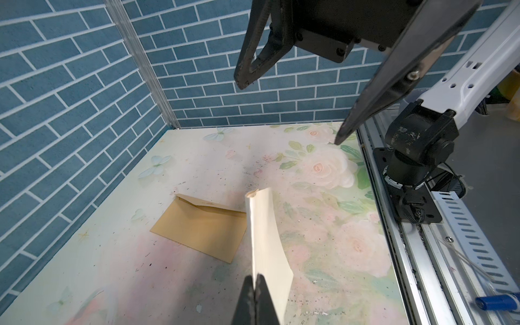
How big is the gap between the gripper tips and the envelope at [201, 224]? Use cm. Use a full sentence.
The gap from the gripper tips to the envelope at [201, 224] is around 34.8cm.
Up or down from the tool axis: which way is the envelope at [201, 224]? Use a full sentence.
In the gripper frame, the vertical direction toward the envelope at [201, 224] is down.
